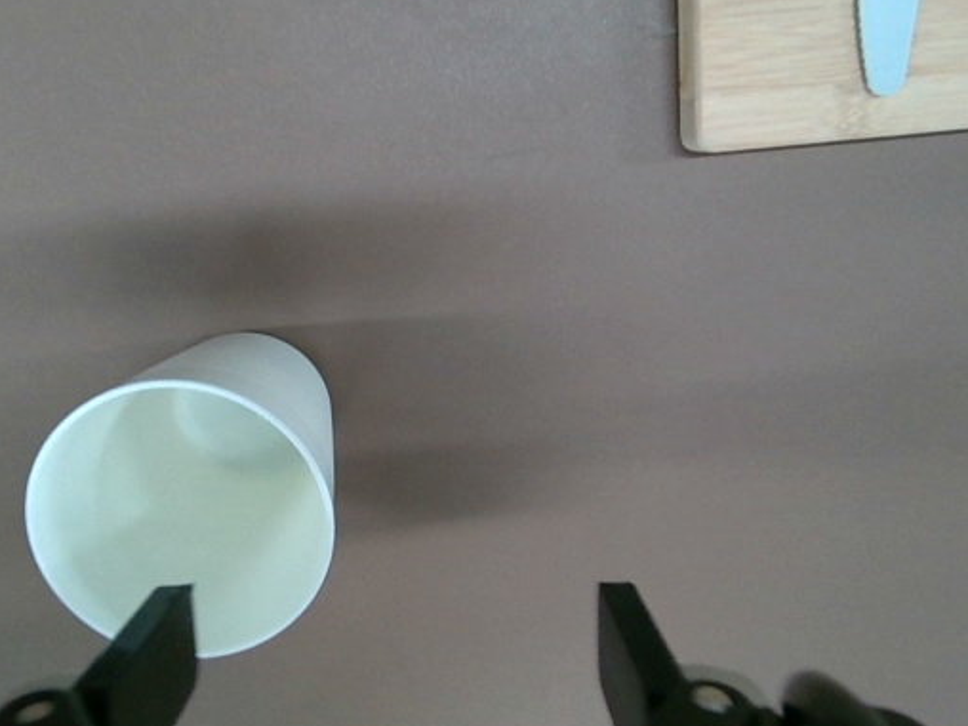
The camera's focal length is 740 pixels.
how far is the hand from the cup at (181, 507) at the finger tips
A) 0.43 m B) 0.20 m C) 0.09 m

C

